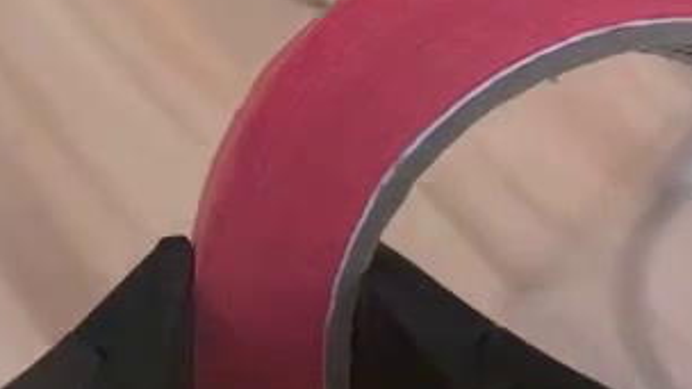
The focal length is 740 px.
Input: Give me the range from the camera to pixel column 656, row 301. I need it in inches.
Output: 11.9 in
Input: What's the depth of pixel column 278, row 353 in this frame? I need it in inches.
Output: 3.6 in
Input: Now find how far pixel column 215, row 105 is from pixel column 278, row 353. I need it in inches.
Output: 8.2 in
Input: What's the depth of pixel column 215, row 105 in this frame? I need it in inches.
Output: 11.3 in
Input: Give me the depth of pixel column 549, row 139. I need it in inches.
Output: 12.2 in
